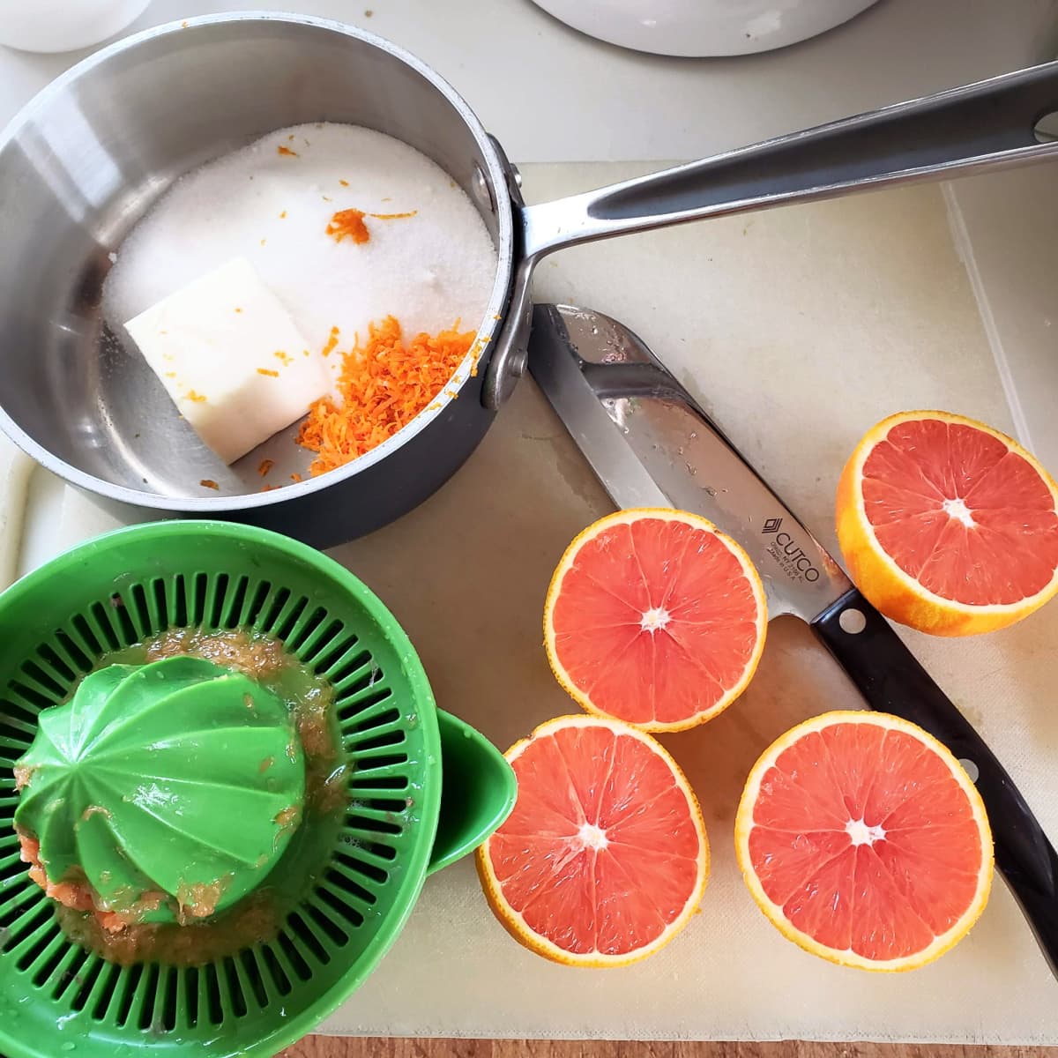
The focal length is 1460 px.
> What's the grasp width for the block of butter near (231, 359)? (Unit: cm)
4.5 cm.
